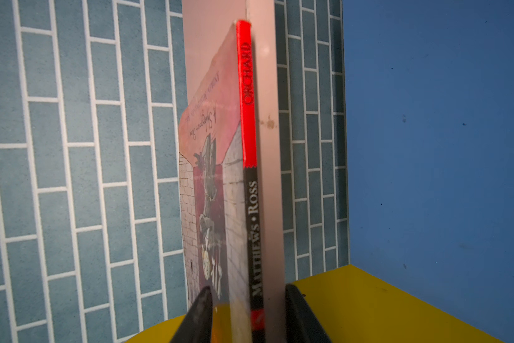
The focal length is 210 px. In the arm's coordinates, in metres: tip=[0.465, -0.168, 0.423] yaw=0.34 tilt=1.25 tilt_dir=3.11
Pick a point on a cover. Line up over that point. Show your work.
Cover: at (218, 125)
Spot straight below the gripper: (247, 288)
Gap right in the picture ≈ -0.004 m
Gap up in the picture ≈ 0.068 m
Picture right, in the arm's axes = (cos(yaw), sin(yaw)) = (cos(0.34), sin(0.34)) = (0.943, 0.333)
Picture up, in the arm's axes = (-sin(yaw), cos(yaw)) = (-0.333, 0.943)
Move = gap right · picture right + gap up · picture up = -0.004 · (0.943, 0.333) + 0.068 · (-0.333, 0.943) = (-0.026, 0.063) m
Goal = tip + move = (0.465, -0.168) + (-0.026, 0.063) = (0.439, -0.105) m
Distance to move = √((-0.026)² + 0.063²) = 0.068 m
Lined up already (within 0.02 m)? 0.068 ≥ 0.02, so no
